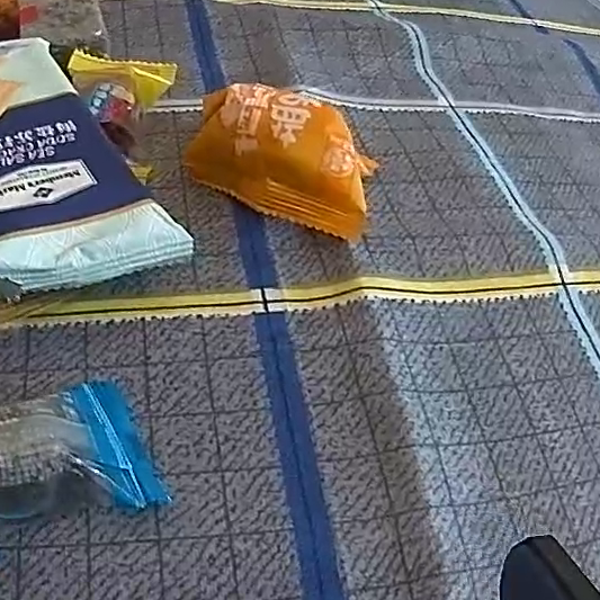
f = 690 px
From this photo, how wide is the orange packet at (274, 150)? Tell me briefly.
Best guess: 3.9 cm.

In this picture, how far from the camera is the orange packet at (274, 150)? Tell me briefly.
Around 20.5 cm.

